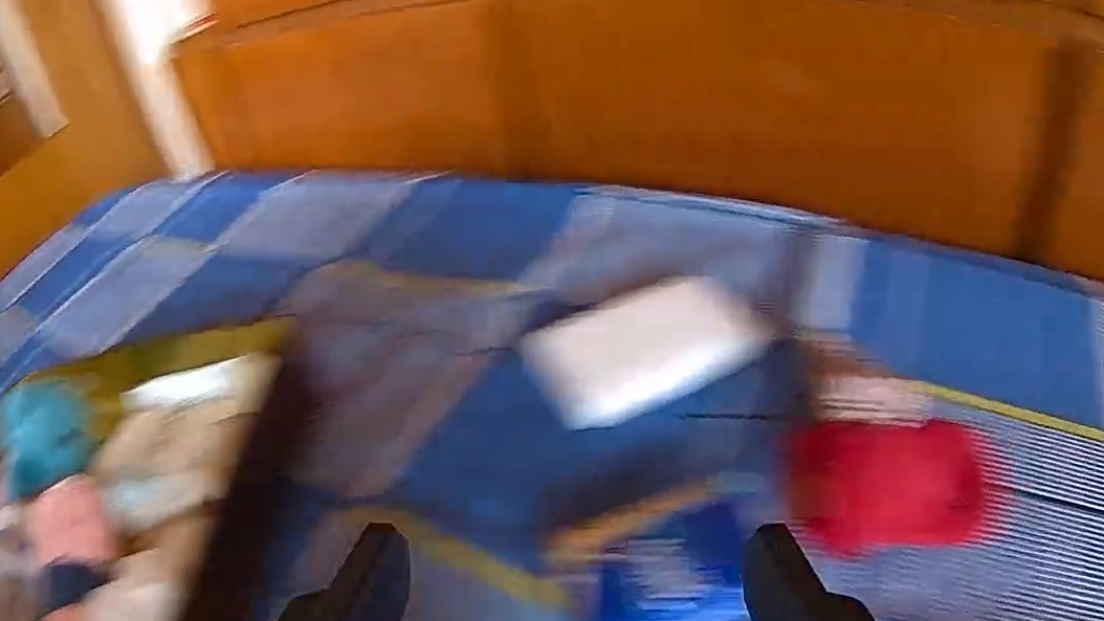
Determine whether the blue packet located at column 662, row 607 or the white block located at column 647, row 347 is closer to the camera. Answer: the blue packet
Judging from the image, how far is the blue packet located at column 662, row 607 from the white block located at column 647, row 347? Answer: approximately 13.6 cm
